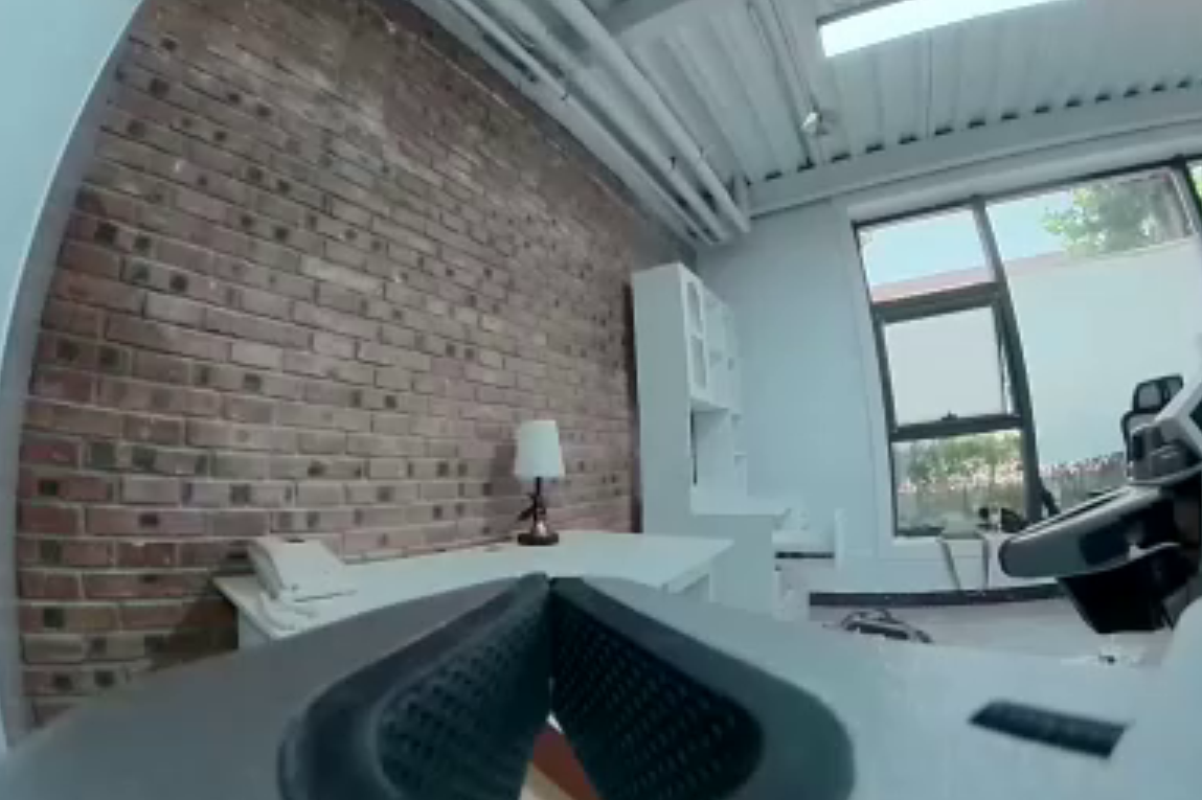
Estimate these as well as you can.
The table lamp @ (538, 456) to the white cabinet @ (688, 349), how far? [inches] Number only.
40.9

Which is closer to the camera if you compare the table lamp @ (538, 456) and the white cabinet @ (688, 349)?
table lamp

